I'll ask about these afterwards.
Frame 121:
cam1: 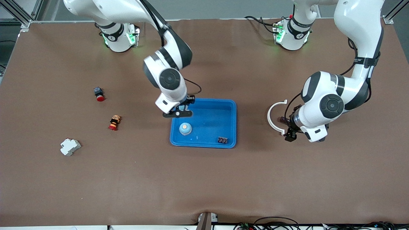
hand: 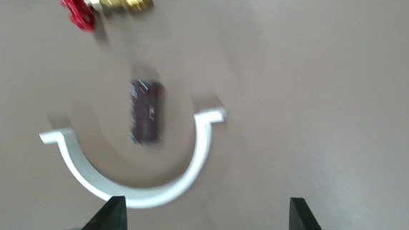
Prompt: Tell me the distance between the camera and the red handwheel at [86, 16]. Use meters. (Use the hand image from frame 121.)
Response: 0.259 m

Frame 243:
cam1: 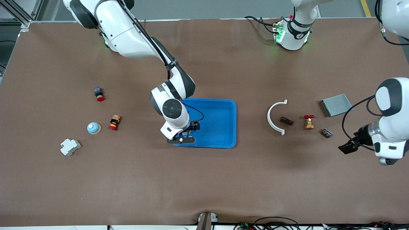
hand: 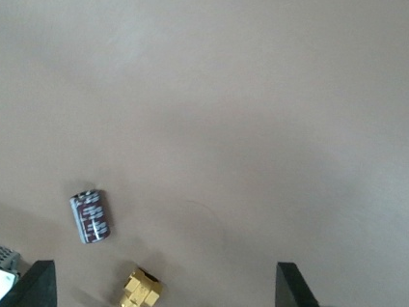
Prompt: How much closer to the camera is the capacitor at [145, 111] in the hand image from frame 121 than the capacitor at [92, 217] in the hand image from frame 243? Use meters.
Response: 0.088 m

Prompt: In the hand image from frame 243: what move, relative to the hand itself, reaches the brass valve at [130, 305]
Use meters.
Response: 0.049 m left, 0.120 m down and 0.198 m forward

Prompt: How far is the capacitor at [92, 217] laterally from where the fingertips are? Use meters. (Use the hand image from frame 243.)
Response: 0.085 m left

